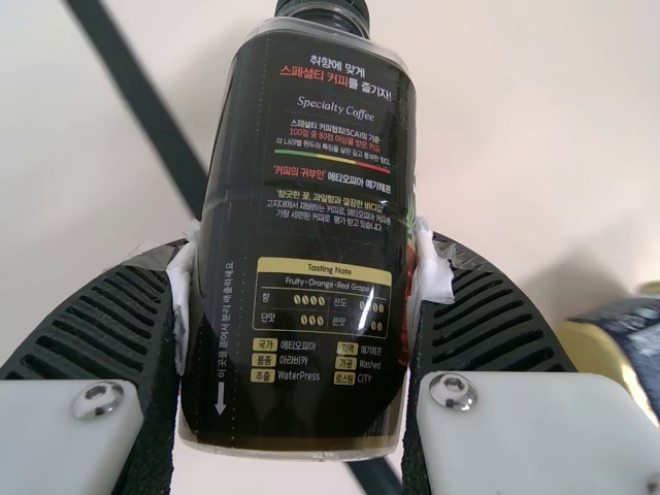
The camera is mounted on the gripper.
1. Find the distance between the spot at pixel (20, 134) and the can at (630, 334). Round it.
approximately 32 cm
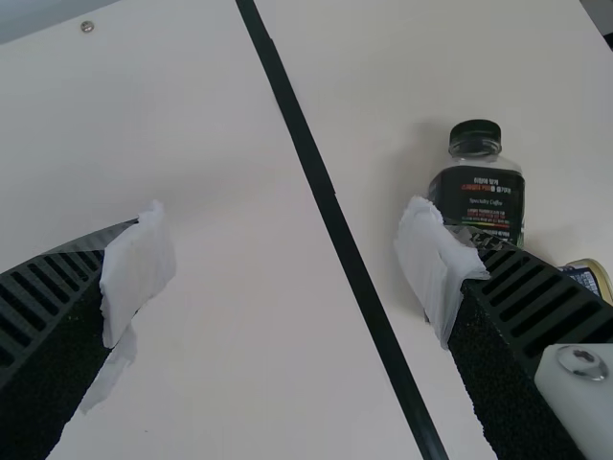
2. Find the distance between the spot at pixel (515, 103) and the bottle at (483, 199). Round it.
approximately 15 cm
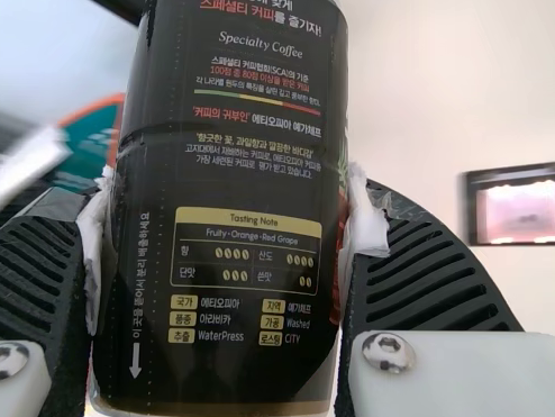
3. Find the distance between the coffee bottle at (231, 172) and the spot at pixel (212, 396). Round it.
approximately 4 cm
